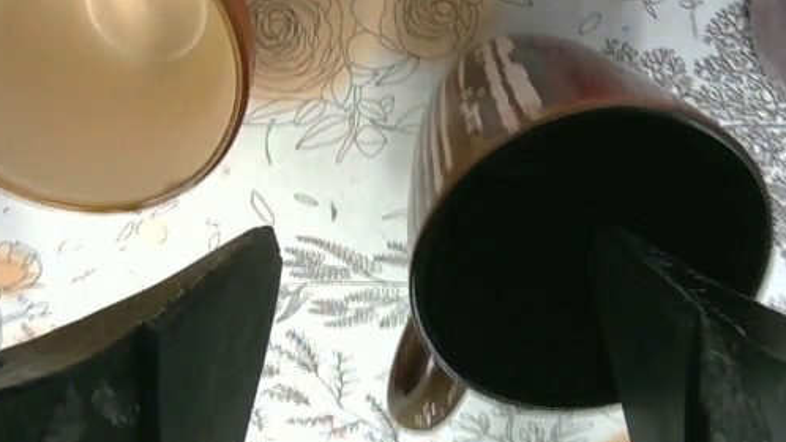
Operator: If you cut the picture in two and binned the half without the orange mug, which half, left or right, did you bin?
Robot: right
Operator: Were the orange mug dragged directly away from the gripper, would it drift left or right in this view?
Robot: left
